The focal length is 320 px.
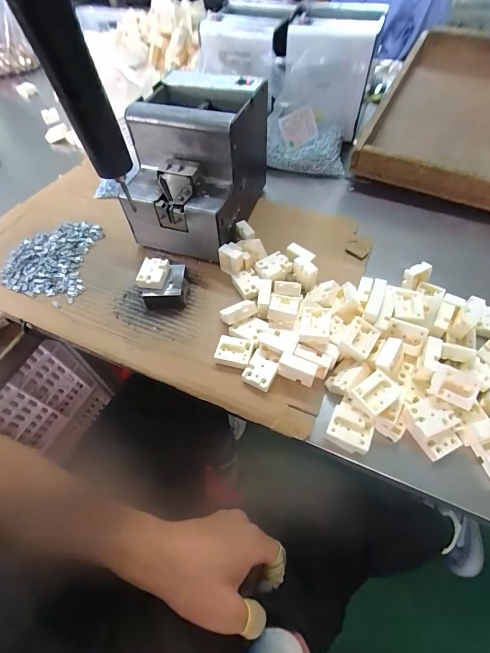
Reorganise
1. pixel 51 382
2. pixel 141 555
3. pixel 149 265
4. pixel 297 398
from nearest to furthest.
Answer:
pixel 141 555 → pixel 297 398 → pixel 149 265 → pixel 51 382

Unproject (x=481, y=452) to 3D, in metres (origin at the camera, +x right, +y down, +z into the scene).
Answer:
(0.202, 0.108, 0.276)

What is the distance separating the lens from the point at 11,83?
0.812 meters

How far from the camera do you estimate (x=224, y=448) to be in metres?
0.861

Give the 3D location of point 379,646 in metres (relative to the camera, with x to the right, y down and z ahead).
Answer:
(0.311, 0.741, 0.752)

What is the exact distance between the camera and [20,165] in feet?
3.335

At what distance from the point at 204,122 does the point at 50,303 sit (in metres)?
0.271

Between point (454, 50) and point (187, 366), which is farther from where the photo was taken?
point (454, 50)

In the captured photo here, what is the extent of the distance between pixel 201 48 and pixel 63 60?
0.419 metres

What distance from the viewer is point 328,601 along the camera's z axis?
2.635 feet

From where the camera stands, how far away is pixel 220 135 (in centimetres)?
33.5

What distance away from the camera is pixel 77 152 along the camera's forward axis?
2.066ft

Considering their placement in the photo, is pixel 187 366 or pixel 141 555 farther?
pixel 187 366

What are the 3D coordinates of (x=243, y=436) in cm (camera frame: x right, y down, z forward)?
(-0.4, 34.3, 101.3)

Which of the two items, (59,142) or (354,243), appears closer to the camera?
(354,243)

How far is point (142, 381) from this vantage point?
0.817 meters

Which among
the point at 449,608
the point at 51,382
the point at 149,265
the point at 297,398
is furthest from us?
the point at 449,608

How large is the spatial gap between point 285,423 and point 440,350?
0.157m

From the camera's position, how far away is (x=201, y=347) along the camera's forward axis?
0.350 m

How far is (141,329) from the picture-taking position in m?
0.367

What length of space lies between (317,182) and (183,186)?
25.3 centimetres

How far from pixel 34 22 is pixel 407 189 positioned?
447 millimetres

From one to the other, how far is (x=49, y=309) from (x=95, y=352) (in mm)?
89
